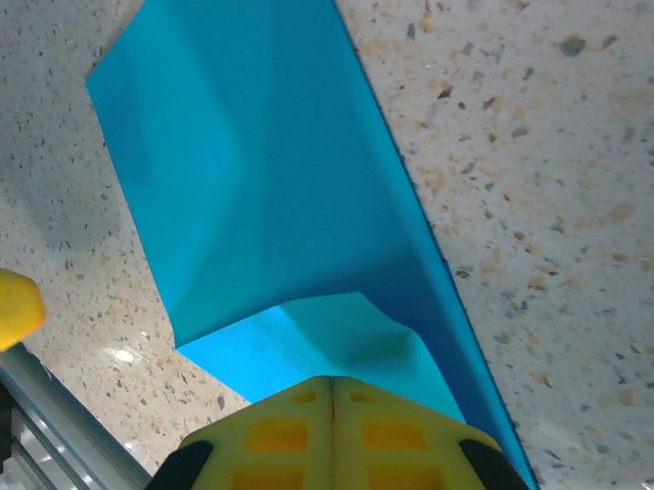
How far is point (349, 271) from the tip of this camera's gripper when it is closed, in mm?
30

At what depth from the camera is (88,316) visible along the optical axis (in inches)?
6.89

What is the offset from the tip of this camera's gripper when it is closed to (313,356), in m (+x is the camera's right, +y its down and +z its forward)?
(-0.005, -0.006, 0.012)

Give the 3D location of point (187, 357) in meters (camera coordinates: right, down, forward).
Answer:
(-0.050, 0.038, 0.140)

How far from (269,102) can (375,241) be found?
4.6 centimetres

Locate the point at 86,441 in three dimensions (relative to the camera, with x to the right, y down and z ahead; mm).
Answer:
(-127, 101, 207)

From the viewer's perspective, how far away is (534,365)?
0.271 feet

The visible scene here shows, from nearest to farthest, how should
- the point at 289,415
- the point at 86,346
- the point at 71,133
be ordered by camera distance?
1. the point at 289,415
2. the point at 71,133
3. the point at 86,346

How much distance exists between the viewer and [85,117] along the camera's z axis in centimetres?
15.0

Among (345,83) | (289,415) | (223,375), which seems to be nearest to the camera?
(289,415)

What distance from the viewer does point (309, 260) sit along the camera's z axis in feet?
0.346

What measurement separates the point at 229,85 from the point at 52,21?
97 mm

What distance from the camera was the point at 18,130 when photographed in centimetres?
17.9

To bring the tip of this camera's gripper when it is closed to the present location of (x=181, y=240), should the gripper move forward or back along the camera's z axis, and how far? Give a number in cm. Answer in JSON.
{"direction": "forward", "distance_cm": 3.9}

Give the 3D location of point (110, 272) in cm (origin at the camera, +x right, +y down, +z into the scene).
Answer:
(-8.7, 0.9, 15.9)

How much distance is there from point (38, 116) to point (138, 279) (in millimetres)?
87

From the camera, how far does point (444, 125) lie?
3.30 inches

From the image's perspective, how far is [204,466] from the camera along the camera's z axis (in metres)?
0.058

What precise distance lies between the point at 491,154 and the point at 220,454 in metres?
0.073

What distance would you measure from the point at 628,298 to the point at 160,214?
0.427 ft

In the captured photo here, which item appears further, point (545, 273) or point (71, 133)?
point (71, 133)

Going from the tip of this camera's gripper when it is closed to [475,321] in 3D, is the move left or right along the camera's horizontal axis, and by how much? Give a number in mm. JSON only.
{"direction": "right", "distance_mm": 31}

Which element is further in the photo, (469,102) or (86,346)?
(86,346)

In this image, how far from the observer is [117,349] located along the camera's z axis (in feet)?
0.548

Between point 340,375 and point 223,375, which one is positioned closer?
point 340,375

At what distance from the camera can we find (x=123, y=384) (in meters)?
0.169

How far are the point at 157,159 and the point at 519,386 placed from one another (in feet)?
0.404
